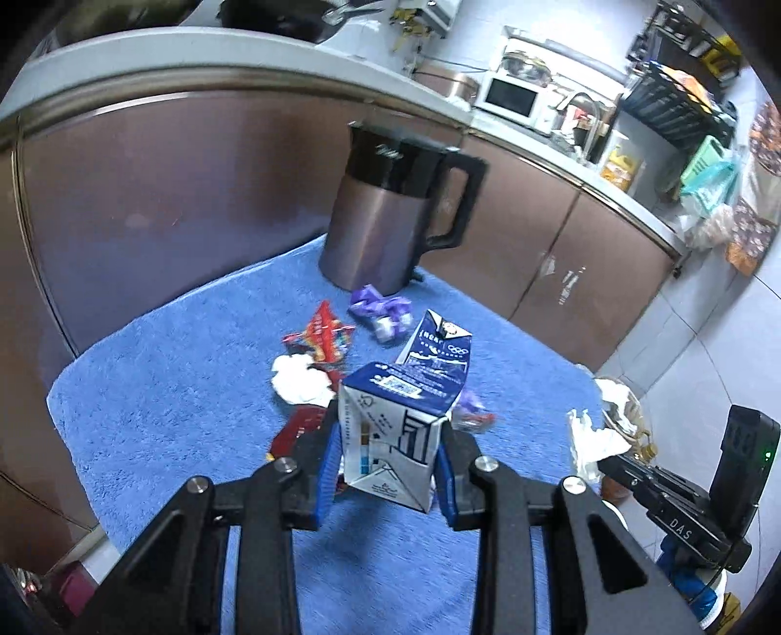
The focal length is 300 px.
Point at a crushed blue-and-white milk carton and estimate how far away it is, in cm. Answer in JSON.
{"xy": [394, 409], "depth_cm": 9.6}
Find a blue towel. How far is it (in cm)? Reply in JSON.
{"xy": [169, 400], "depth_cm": 23.6}
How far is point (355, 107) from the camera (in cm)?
42.0
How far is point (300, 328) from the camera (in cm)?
36.4
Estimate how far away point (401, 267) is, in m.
0.448
